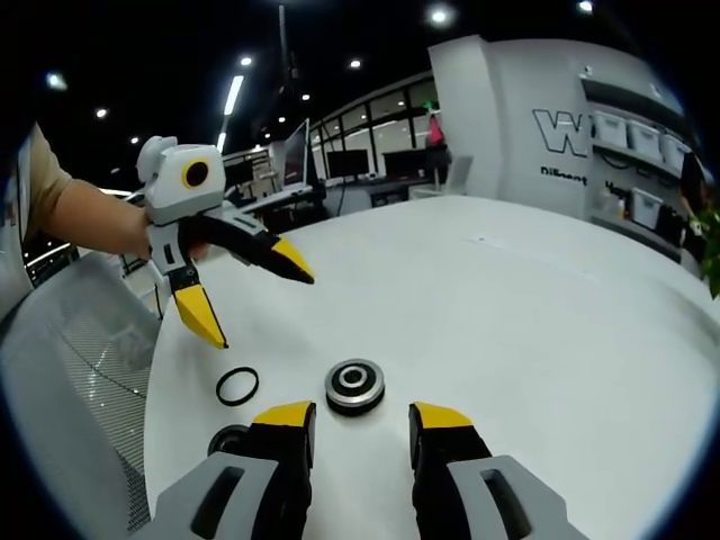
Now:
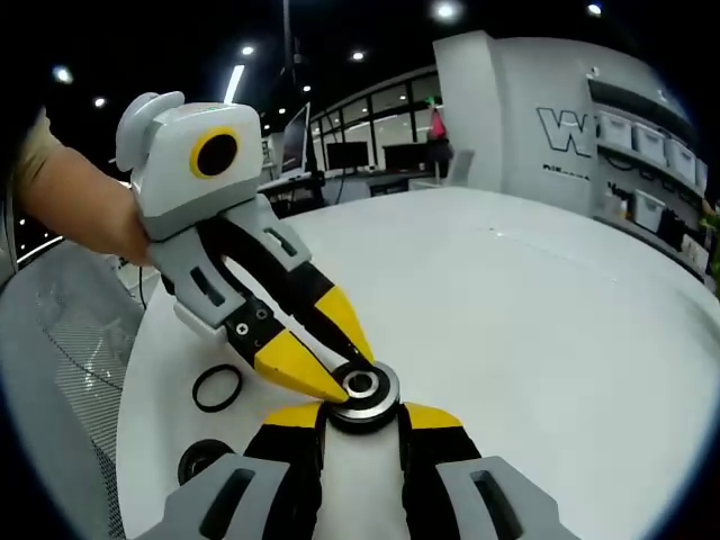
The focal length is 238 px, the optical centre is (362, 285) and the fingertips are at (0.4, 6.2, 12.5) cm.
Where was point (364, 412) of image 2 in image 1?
[356, 398]
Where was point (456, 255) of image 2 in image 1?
[446, 267]
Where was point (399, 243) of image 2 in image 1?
[395, 256]
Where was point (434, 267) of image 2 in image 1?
[425, 278]
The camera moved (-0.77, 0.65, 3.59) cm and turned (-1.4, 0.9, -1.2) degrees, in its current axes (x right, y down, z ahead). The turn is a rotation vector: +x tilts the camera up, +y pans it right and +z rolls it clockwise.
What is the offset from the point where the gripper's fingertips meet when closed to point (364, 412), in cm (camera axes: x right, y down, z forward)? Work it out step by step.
In image 1: (356, 398)
Lens distortion: small
Corrected for the turn = (356, 398) rotated by (1.4, -0.9, 1.2) degrees = (350, 391)
Shift in y = 391 - 412 = -21 px
Pixels from centre = 391 - 285 = 106 px
Depth = (focal length × move down - pixels from centre × move ahead) / shift = (238 × 0.65 - 106 × 3.59) / (-21) = (154.7 - 380.54) / (-21) = -225.84 / (-21) = 10.8 cm
Right of the camera ≈ 0.1 cm
Down from the camera ≈ 6.4 cm
Offset = (right, down, depth) - fingertips = (0.1, 6.4, 10.8) - (0.4, 6.2, 12.5) = (-0.3, 0.2, -1.7) cm
Would closing now pinch that exact spot? yes
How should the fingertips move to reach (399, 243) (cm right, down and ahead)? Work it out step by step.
In image 1: (395, 256)
Lens distortion: small
Corrected for the turn = (395, 256) rotated by (1.4, -0.9, 1.2) degrees = (392, 251)
Shift in y = 251 - 243 = 8 px, too small to triangulate
Estimated depth ≈ 35.4 cm
Right of the camera ≈ 5.7 cm
Down from the camera ≈ -6.4 cm
Offset = (right, down, depth) - fingertips = (5.7, -6.4, 35.4) - (0.4, 6.2, 12.5) = (5.3, -12.6, 22.9) cm
Would closing now pinch that exact spot? no
